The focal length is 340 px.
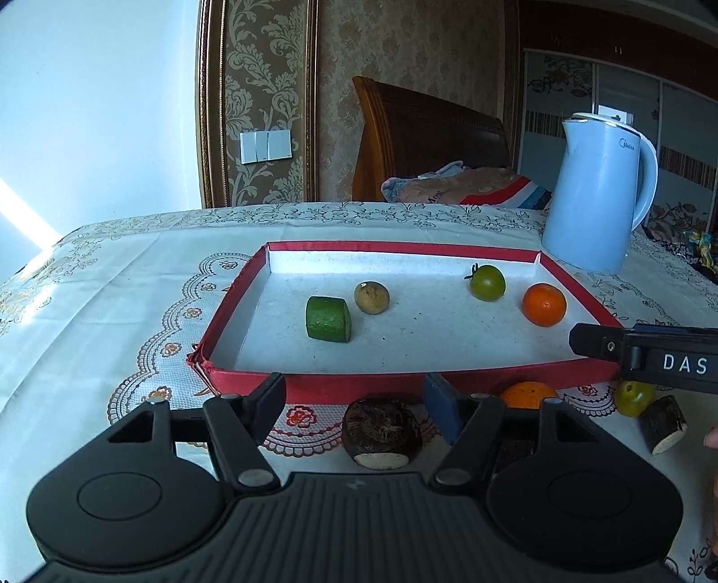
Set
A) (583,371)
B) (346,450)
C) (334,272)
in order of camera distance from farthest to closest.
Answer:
(334,272), (583,371), (346,450)

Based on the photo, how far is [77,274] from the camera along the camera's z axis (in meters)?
0.34

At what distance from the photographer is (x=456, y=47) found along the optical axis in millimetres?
1535

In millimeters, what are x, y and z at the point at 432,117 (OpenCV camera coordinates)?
(369, -873, 1422)

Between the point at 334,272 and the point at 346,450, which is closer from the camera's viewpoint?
the point at 346,450

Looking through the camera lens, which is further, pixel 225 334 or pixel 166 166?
pixel 166 166

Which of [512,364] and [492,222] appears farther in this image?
[492,222]

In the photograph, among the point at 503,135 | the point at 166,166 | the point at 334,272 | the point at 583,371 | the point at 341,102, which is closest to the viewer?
the point at 583,371

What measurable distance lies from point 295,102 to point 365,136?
1.115 ft

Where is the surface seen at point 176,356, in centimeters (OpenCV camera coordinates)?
(-13.7, 4.4, 22.7)

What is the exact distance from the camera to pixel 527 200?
1.54m

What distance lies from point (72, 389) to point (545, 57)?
4103 millimetres

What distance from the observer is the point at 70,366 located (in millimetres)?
199

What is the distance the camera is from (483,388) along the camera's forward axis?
191 millimetres

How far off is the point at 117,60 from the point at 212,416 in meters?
0.89

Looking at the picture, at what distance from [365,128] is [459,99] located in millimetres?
1052

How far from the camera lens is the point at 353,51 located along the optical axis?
101.7 cm

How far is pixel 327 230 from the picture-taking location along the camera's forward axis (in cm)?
47.4

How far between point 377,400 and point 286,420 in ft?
0.18

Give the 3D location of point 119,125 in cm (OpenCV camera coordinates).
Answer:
(-56.7, -41.4, 57.6)

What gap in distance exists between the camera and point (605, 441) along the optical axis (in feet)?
0.20

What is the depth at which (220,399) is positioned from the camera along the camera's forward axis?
0.09 meters

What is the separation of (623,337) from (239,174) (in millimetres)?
920
